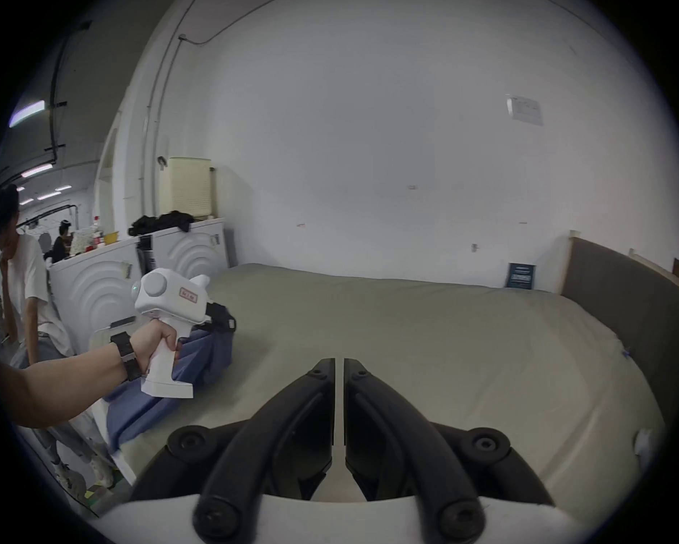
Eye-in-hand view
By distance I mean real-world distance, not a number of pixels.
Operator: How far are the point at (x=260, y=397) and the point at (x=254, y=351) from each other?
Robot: 16.6 cm
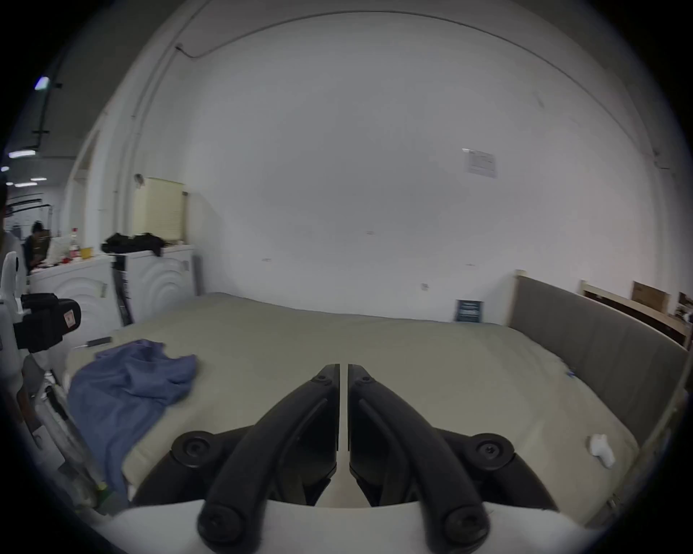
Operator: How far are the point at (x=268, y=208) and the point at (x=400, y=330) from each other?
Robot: 105.0 cm
